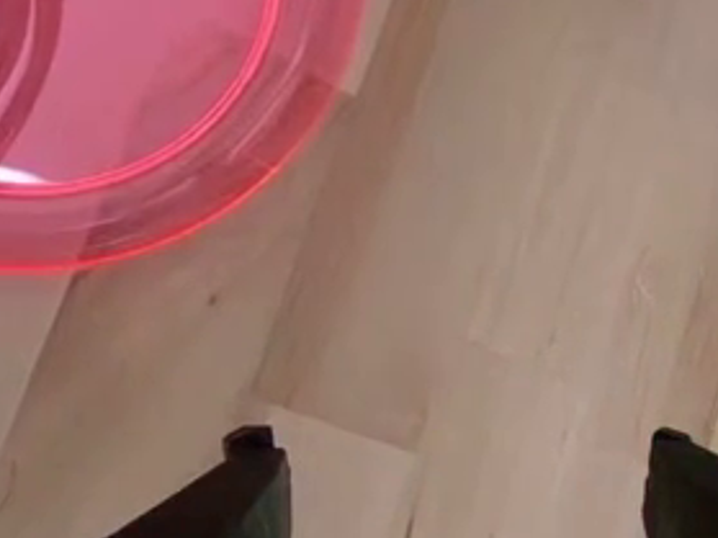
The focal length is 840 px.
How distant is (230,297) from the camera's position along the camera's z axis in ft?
0.652

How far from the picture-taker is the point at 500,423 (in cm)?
22.2

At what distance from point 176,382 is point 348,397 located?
4.2cm

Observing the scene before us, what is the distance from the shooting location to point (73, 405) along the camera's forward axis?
185mm

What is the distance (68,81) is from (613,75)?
15.0 cm

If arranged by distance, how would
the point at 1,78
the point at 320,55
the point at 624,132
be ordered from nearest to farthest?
the point at 1,78 < the point at 320,55 < the point at 624,132

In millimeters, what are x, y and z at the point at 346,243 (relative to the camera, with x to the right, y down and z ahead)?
(-3, -6, 210)

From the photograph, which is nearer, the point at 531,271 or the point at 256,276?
the point at 256,276

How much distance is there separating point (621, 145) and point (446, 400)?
0.304ft

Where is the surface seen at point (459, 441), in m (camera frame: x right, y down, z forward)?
(0.027, 0.046, 0.217)

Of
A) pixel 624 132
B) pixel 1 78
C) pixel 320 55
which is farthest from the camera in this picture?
pixel 624 132

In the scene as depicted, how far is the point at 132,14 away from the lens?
0.196 metres

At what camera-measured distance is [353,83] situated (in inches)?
8.44

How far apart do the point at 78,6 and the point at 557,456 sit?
165 mm

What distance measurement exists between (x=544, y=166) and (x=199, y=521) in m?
0.177

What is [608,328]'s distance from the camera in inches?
9.34

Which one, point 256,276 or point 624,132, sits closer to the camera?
point 256,276

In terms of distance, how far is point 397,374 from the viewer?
8.37 inches

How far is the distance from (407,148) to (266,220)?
0.043 meters

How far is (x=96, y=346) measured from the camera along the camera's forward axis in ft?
0.615

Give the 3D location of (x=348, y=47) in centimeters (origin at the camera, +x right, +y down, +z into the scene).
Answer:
(-0.2, -5.5, 21.4)

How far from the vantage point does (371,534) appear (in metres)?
0.207

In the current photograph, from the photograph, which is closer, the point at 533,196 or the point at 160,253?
the point at 160,253
